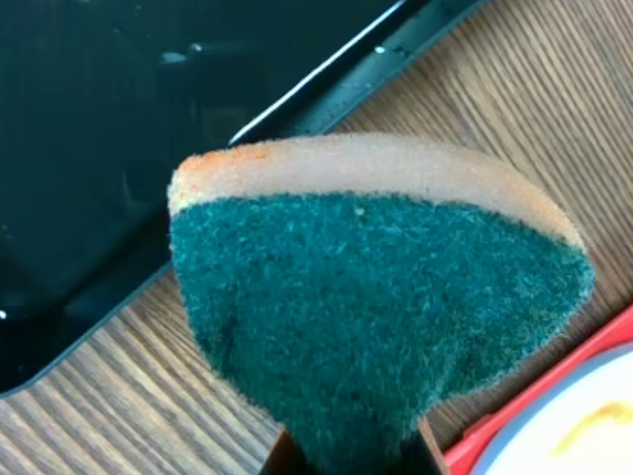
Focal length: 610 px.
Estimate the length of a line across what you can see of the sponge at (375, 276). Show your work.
Physical size ~ 4.2 cm
Endpoints: (260, 144), (473, 388)
Size in the image = sqrt((473 - 260)**2 + (388 - 144)**2) = 324 px
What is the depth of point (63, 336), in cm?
15.5
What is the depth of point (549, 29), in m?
0.200
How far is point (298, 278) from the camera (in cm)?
7.0
